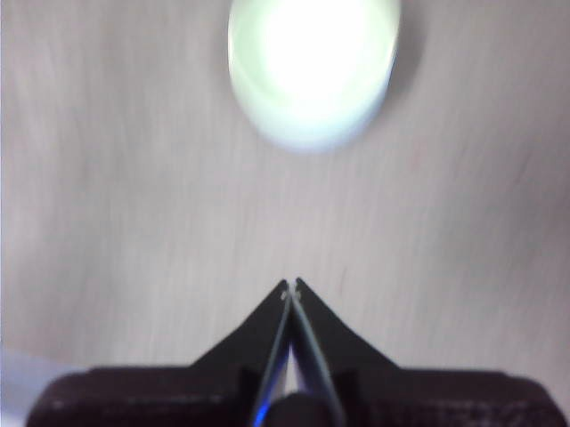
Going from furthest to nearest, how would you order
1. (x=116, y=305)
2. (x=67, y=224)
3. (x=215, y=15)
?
(x=215, y=15)
(x=67, y=224)
(x=116, y=305)

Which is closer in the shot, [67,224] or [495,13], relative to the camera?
[495,13]

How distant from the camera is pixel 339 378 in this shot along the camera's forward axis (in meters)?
0.071

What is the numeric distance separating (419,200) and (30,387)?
0.413 m

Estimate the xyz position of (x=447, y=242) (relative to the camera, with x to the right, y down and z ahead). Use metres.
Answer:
(0.137, 0.027, 0.354)

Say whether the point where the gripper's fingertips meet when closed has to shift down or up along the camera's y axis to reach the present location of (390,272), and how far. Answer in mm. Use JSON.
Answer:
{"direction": "down", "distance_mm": 28}

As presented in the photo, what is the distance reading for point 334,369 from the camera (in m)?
0.078

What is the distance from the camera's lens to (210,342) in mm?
370

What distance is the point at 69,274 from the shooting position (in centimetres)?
41.6

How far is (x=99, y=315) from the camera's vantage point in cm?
39.7

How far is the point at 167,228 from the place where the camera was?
16.11 inches

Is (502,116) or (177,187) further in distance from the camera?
(177,187)

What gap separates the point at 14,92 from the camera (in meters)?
0.496

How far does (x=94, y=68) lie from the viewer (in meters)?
0.482

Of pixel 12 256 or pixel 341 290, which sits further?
pixel 12 256

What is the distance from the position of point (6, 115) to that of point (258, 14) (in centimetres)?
34.1

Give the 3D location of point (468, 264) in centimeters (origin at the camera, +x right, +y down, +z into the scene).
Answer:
(15.1, 4.5, 34.7)

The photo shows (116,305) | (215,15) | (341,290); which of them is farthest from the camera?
(215,15)

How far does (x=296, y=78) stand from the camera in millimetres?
384

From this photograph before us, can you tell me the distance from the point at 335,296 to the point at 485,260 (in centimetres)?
13.2

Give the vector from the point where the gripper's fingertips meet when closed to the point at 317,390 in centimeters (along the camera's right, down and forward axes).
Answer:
(0.6, 1.3, -4.6)

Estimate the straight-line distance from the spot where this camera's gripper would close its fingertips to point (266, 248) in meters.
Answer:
0.252

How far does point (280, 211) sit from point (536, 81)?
0.884 feet

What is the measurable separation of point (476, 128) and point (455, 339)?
0.192 meters

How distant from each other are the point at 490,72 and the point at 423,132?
0.088m

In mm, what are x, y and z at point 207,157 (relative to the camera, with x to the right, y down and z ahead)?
(-89, -58, 423)

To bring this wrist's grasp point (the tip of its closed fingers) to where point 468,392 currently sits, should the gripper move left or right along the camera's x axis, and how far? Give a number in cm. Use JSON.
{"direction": "right", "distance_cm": 2.4}
